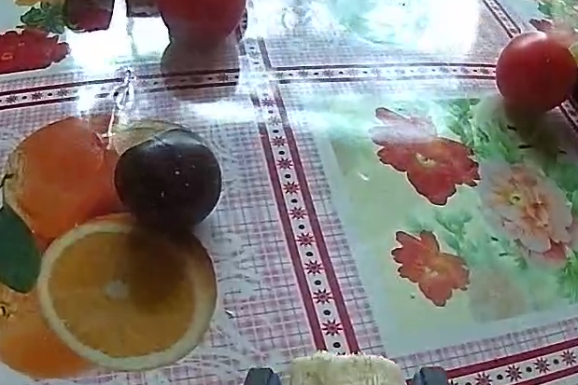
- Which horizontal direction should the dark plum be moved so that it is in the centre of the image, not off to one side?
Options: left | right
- right
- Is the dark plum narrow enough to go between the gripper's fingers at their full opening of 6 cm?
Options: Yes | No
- Yes
